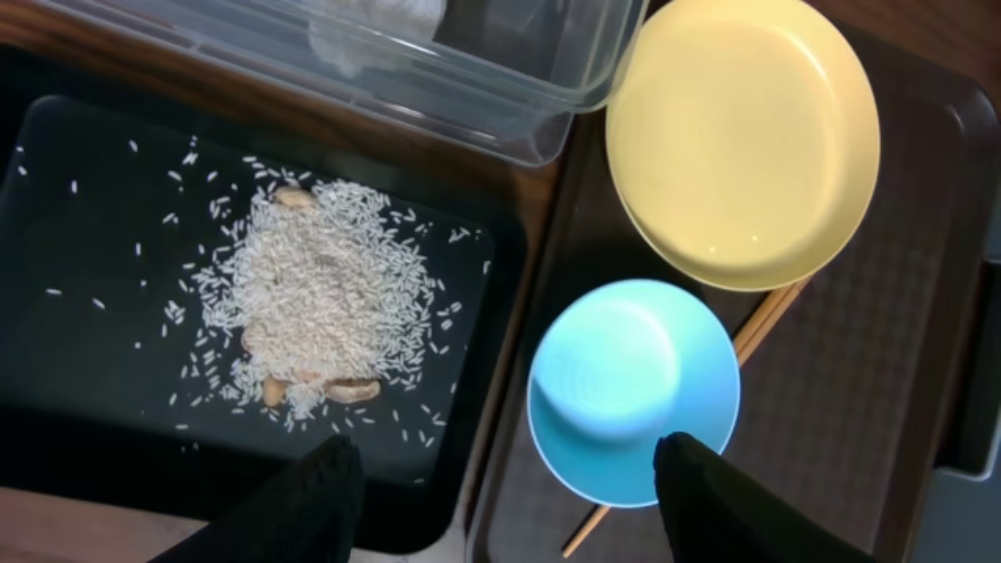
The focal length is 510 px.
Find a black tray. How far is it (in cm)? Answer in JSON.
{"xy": [96, 444], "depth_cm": 26.1}
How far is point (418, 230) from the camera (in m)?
0.29
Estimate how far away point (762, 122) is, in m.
0.33
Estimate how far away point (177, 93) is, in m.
0.26
